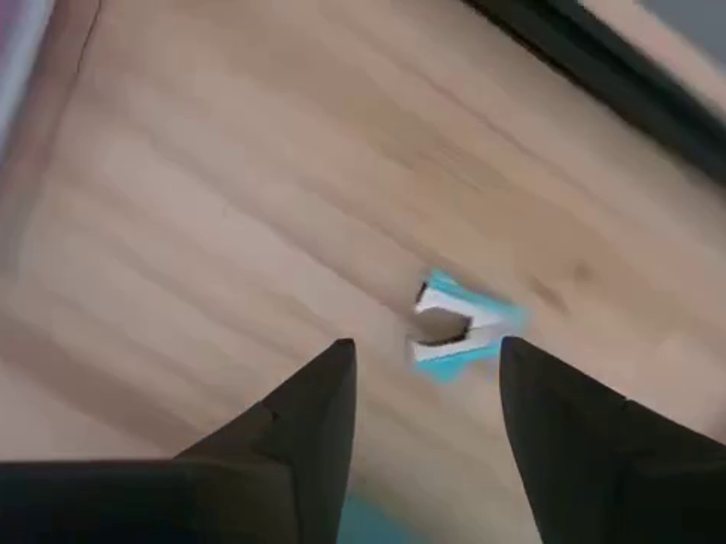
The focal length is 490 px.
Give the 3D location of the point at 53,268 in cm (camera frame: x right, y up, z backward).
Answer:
(-15.6, 0.2, -25.3)

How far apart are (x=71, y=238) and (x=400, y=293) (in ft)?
0.54

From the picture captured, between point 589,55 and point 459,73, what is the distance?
56mm

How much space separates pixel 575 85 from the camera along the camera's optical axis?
211 mm

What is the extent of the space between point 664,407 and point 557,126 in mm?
154

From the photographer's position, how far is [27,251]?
0.25m

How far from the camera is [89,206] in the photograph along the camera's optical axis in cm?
24.4

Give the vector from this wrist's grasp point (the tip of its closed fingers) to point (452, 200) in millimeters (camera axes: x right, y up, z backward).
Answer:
(26, 53, -119)

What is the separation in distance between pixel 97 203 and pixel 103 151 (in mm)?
25

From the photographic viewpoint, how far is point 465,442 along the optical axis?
0.26 m

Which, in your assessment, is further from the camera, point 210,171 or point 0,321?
point 0,321

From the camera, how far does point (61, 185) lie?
0.24m

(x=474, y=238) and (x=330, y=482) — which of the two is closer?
(x=330, y=482)

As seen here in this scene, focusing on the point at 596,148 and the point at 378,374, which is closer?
the point at 596,148

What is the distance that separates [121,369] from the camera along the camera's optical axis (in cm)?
26.2

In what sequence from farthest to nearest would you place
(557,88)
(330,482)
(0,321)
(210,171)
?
(0,321), (210,171), (557,88), (330,482)

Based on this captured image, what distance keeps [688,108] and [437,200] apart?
0.379 ft

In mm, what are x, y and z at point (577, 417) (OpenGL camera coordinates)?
(31, -21, -70)

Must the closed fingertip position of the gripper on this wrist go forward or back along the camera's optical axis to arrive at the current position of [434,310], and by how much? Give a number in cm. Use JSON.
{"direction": "forward", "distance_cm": 13.2}

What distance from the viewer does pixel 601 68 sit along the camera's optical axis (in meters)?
0.20

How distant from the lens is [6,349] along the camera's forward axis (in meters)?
0.27

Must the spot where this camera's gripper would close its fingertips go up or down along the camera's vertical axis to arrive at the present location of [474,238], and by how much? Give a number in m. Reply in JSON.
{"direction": "up", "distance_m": 0.035}

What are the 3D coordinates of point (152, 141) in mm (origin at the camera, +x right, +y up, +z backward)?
(-99, 61, -234)

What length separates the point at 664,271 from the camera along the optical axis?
0.745ft

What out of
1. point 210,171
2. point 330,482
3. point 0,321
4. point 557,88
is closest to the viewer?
point 330,482

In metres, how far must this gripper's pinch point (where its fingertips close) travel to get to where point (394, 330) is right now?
0.14

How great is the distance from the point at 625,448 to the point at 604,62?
0.20 meters
